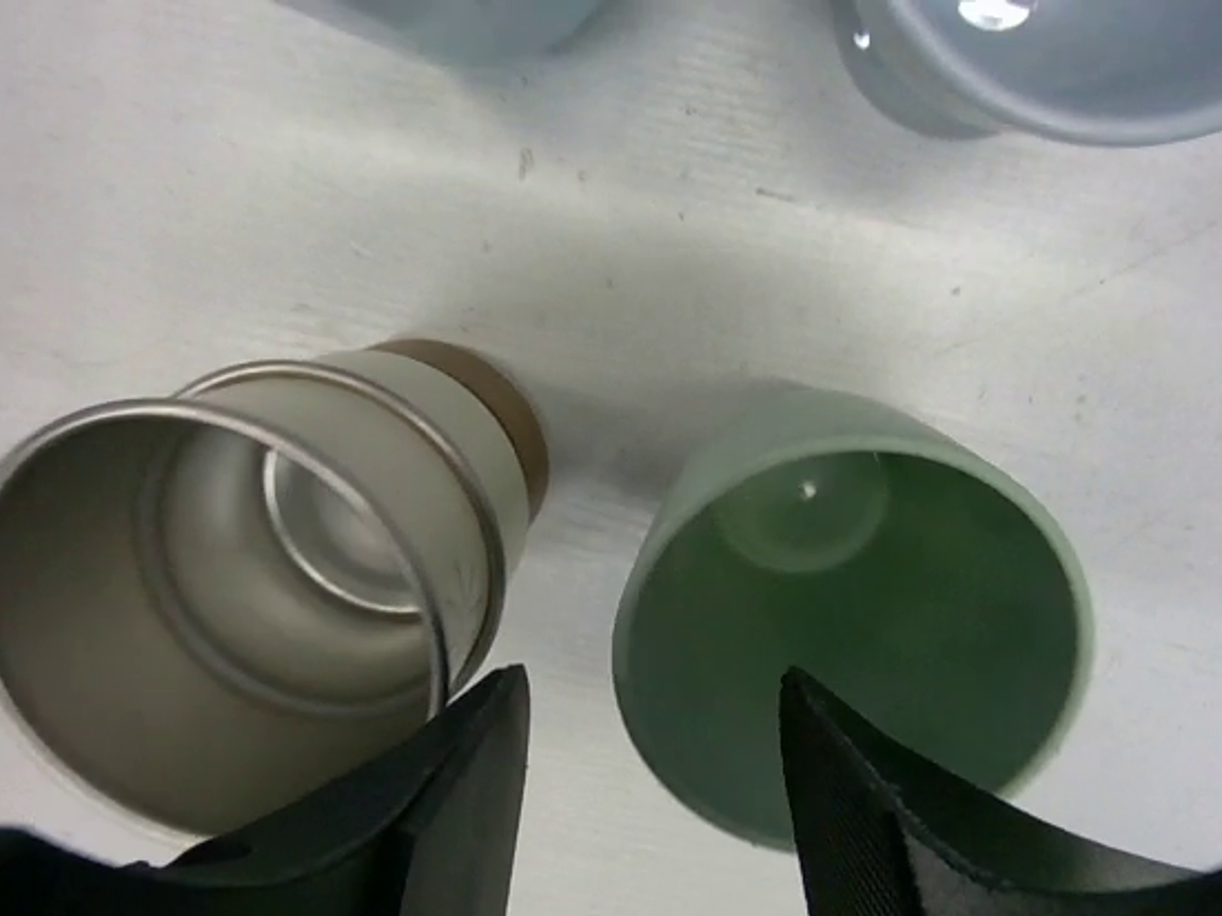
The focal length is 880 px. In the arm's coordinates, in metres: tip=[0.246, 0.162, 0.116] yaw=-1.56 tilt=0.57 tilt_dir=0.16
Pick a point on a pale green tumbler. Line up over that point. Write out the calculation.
Pale green tumbler: at (832, 542)
Spot straight below the gripper: (648, 650)
Error right in the image ≈ 0.041 m
Error up in the image ≈ -0.011 m, after correcting for the viewing angle (in raw pixels, the point is above the landing spot)
Image right, in the arm's axes = (cos(yaw), sin(yaw)) = (cos(-1.56), sin(-1.56)) = (0.011, -1.000)
Image up, in the arm's axes = (-sin(yaw), cos(yaw)) = (1.000, 0.011)
Move = error right * image right + error up * image up = 0.041 * (0.011, -1.000) + (-0.011) * (1.000, 0.011) = (-0.011, -0.041) m
Target = tip + move = (0.246, 0.162) + (-0.011, -0.041) = (0.235, 0.121) m
Length of the move = sqrt((-0.011)^2 + (-0.041)^2) = 0.042 m
Lined up before moving (within 0.02 m)? 0.042 >= 0.02, so no
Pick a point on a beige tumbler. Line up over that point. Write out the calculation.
Beige tumbler: at (236, 577)
Spot straight below the gripper: (648, 650)
Error right in the image ≈ -0.094 m
Error up in the image ≈ -0.003 m
Image right, in the arm's axes = (cos(yaw), sin(yaw)) = (cos(-1.56), sin(-1.56)) = (0.011, -1.000)
Image up, in the arm's axes = (-sin(yaw), cos(yaw)) = (1.000, 0.011)
Move = error right * image right + error up * image up = -0.094 * (0.011, -1.000) + (-0.003) * (1.000, 0.011) = (-0.004, 0.094) m
Target = tip + move = (0.246, 0.162) + (-0.004, 0.094) = (0.242, 0.256) m
Length of the move = sqrt((-0.004)^2 + 0.094^2) = 0.094 m
Lined up before moving (within 0.02 m)? 0.094 >= 0.02, so no
